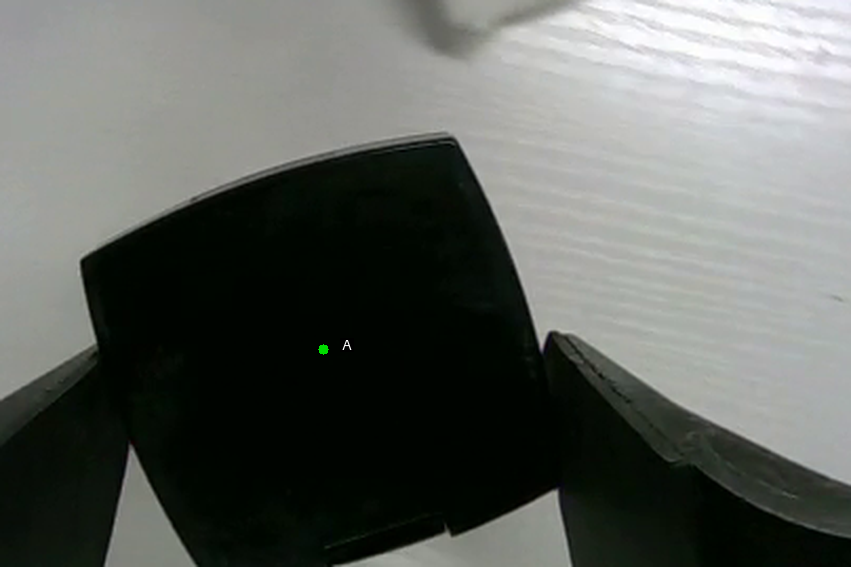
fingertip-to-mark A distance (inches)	0.9
